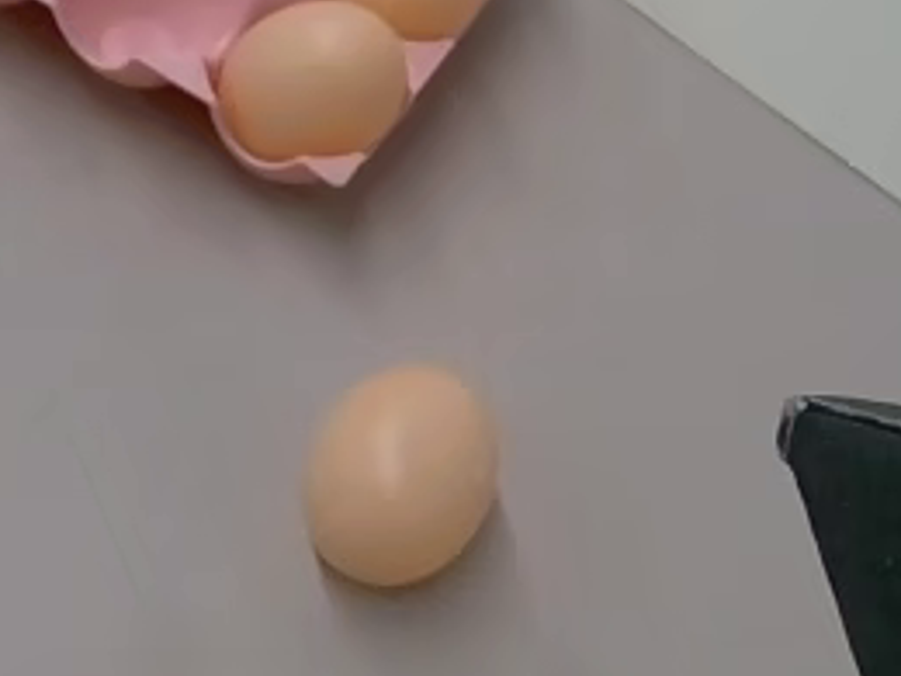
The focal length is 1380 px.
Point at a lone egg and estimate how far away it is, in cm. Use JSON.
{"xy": [400, 473], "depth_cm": 25.7}
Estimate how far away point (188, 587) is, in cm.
26.6
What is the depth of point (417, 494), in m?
0.256
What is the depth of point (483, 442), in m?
0.266
